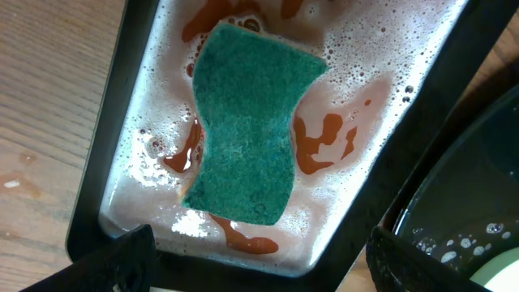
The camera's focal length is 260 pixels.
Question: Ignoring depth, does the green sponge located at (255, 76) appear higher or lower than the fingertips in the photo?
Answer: In the photo, the green sponge located at (255, 76) appears higher than the fingertips.

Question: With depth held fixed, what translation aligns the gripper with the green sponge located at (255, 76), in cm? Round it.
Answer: For the TCP to aim directly at the green sponge, the required in-plane correction is 0 cm left and 4 cm up.

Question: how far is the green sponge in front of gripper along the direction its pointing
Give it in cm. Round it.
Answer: Looking down the gripper's axis, the fingertips are behind the green sponge by 8 cm.

